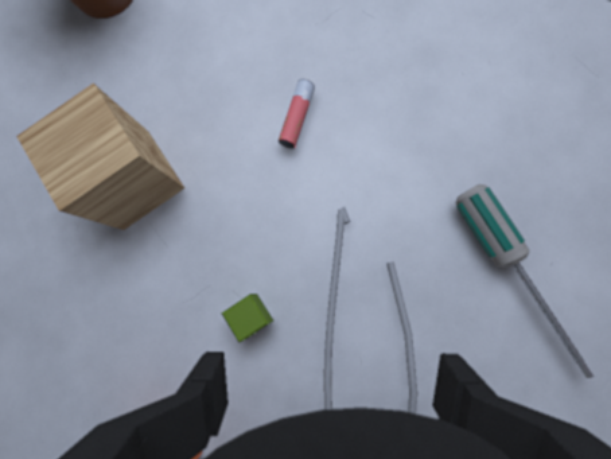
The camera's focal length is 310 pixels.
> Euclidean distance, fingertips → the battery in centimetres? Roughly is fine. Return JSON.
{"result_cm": 19}
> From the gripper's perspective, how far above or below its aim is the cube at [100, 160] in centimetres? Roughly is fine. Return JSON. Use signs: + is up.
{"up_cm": 9}
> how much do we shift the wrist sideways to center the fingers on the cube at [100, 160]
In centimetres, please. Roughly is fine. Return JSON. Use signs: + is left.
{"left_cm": 14}
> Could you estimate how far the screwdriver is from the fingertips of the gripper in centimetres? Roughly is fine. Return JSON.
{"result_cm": 15}
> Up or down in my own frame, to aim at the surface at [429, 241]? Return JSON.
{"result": "up"}
